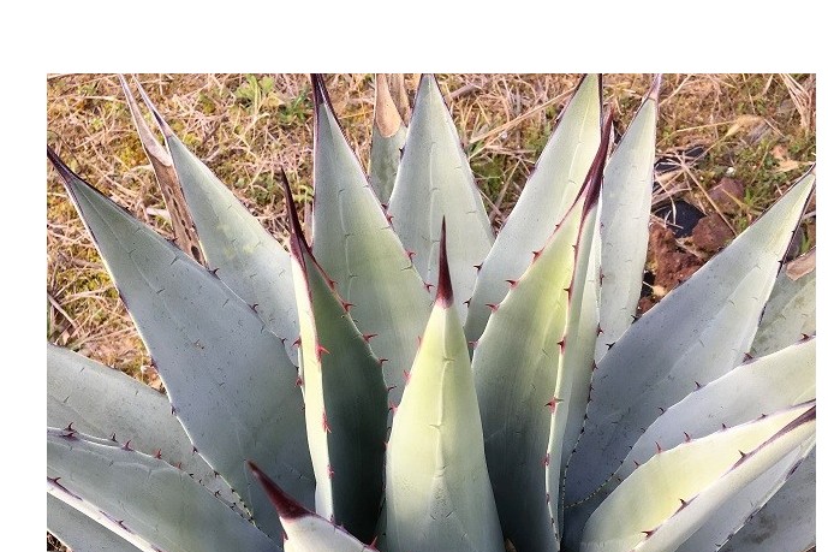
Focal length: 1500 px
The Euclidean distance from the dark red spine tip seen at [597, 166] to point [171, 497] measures 34.2 centimetres.
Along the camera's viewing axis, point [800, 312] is 117.4 centimetres out.
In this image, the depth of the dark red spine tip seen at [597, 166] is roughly 86.8 centimetres.
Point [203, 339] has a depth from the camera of 104.1 centimetres.
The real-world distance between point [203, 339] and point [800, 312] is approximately 46.8 centimetres.
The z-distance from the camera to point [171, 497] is 96.5 centimetres.
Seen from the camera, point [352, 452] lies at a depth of 100.9 centimetres.
